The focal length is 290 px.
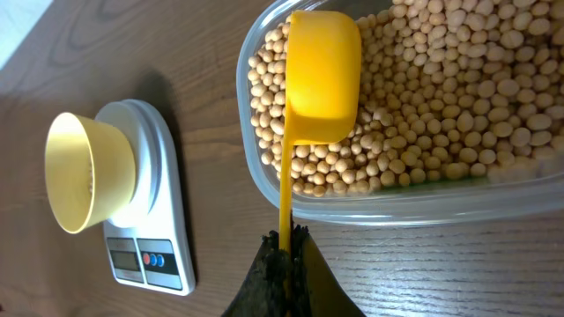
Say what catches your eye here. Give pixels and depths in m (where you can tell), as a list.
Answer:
- main supply (441, 97): 0.138 m
- clear tub (397, 207)

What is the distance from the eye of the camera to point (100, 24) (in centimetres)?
40.8

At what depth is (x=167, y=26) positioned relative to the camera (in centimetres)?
31.8

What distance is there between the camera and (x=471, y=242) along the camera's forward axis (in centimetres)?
16.5

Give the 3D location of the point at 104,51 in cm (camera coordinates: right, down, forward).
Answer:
(-24.8, -15.0, 40.2)

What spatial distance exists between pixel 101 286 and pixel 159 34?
0.372m

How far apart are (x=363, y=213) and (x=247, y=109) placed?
0.085 metres

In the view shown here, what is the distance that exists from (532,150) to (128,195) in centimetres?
31.1

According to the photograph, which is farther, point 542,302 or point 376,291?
point 376,291

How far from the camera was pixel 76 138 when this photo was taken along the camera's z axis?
31.1cm

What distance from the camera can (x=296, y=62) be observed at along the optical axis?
0.375 ft

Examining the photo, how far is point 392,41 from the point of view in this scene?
146mm

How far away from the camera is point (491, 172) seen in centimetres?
12.3

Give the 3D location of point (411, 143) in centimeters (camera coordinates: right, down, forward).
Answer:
(6.5, -0.6, 13.9)

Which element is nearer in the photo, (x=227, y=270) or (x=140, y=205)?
(x=227, y=270)

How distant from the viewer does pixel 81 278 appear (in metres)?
0.464

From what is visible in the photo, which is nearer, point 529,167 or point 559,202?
point 559,202

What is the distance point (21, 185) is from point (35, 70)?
0.259 m
